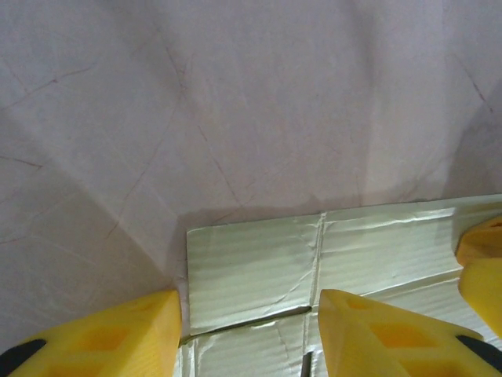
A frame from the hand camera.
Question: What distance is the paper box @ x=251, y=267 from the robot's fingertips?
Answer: 0.5 in.

